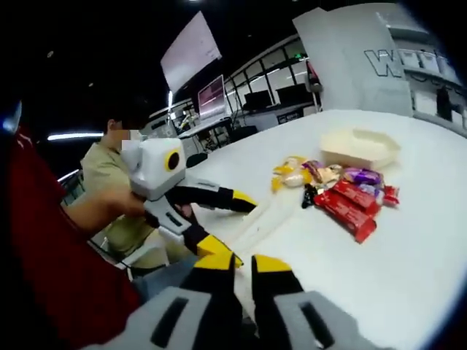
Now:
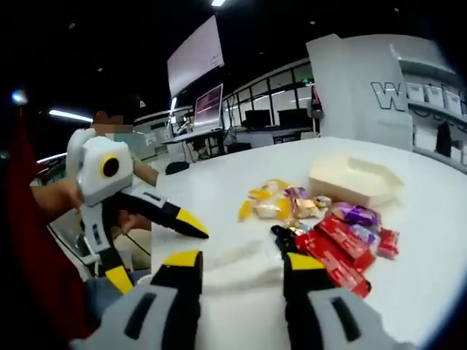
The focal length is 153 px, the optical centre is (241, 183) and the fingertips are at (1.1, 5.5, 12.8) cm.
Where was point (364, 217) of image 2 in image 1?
[369, 178]
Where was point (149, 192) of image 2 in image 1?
[202, 182]
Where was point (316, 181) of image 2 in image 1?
[327, 153]
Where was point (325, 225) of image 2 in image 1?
[338, 187]
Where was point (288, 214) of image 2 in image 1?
[311, 181]
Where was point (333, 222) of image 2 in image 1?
[344, 184]
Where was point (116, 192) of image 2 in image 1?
[174, 185]
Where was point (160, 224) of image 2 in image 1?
[217, 207]
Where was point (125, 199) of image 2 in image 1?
[184, 190]
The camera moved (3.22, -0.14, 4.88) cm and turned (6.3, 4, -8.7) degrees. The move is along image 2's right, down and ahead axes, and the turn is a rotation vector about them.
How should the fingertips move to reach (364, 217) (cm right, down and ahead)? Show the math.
In image 1: (369, 178)
Lens distortion: too large to triangulate
Depth ≈ 14.2 cm
Right of the camera ≈ 15.3 cm
Down from the camera ≈ 4.2 cm
From the fingertips = (right, down, depth) - fingertips = (15.3, 4.2, 14.2) - (1.1, 5.5, 12.8) = (14.2, -1.3, 1.4) cm
Is that point where the fingertips would close? no
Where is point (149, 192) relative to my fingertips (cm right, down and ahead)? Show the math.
In image 1: (202, 182)
Lens distortion: too large to triangulate
Depth ≈ 18.3 cm
Right of the camera ≈ -12.7 cm
Down from the camera ≈ 1.2 cm
From the fingertips = (right, down, depth) - fingertips = (-12.7, 1.2, 18.3) - (1.1, 5.5, 12.8) = (-13.8, -4.3, 5.5) cm
Is that point where the fingertips would close? no
